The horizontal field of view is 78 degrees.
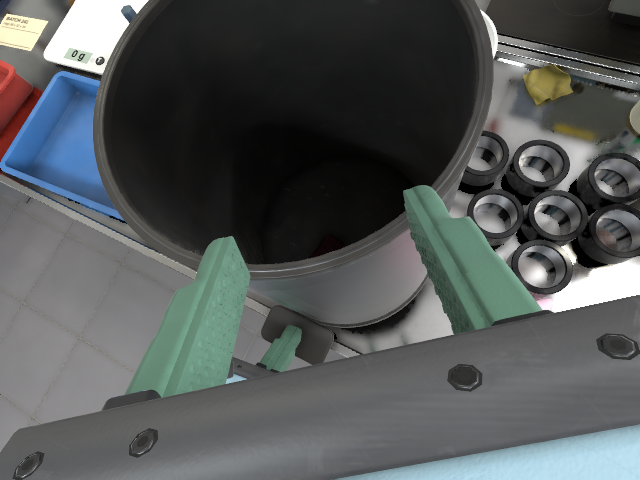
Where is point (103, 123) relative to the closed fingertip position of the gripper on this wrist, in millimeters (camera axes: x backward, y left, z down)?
(-103, 140, -73)

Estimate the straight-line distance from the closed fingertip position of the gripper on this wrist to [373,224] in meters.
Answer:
0.39

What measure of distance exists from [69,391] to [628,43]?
1757mm

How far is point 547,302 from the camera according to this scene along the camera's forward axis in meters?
0.48

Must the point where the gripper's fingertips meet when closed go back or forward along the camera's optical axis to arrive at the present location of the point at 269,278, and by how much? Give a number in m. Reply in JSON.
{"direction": "forward", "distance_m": 0.052}

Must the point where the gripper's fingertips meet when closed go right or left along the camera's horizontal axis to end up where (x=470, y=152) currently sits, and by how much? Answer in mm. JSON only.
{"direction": "right", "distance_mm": 76}

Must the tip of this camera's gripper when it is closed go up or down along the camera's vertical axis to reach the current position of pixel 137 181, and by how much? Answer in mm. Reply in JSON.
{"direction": "up", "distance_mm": 39}

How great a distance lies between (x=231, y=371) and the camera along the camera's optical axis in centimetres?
35.9

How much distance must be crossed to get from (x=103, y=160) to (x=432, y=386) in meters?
0.25

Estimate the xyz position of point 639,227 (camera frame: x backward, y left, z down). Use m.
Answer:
(-0.477, -0.385, -0.015)

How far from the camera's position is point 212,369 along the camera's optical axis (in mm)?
108

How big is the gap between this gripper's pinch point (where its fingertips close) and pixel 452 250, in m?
0.06

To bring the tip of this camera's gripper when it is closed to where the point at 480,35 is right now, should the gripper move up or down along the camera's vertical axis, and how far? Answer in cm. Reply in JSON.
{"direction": "up", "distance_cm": 11.2}

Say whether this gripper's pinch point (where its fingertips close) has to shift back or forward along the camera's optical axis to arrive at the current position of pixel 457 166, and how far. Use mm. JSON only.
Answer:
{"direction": "forward", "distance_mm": 50}

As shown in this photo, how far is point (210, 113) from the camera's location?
37.9 cm

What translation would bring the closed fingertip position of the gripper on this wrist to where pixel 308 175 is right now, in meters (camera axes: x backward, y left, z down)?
(-0.422, 0.018, -0.092)

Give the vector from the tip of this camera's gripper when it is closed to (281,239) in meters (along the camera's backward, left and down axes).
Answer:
(-0.402, 0.055, 0.001)

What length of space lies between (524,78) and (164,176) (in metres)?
0.53

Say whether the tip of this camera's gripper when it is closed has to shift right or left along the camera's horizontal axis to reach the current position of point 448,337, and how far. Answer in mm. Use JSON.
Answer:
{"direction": "right", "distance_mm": 20}

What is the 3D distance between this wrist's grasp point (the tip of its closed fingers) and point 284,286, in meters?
0.09
